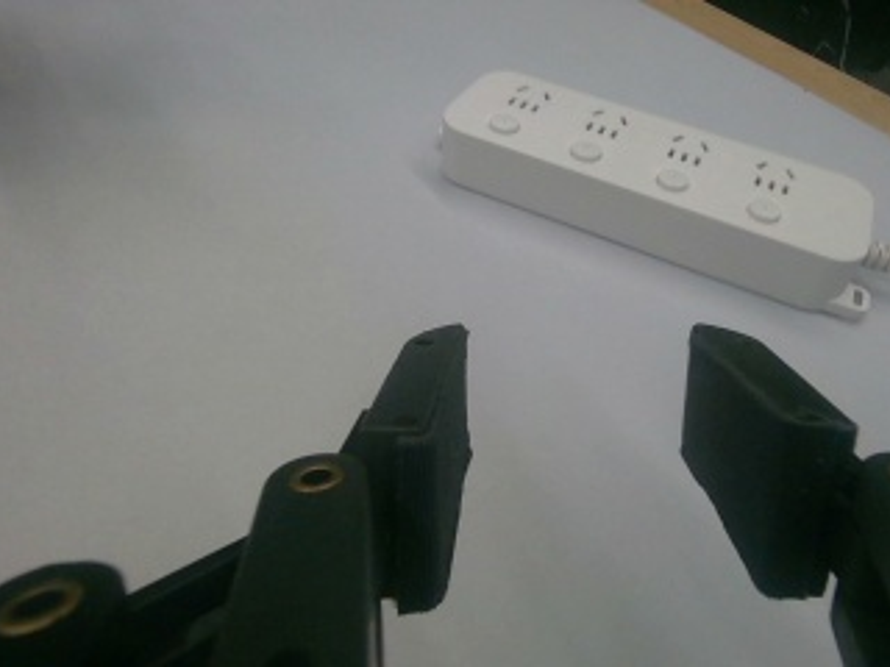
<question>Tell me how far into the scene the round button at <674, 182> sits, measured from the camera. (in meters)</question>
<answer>0.268 m</answer>
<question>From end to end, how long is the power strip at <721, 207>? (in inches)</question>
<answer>7.6 in</answer>
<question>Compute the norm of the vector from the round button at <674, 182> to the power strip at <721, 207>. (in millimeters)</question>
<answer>23 mm</answer>
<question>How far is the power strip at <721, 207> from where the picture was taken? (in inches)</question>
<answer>10.3 in</answer>
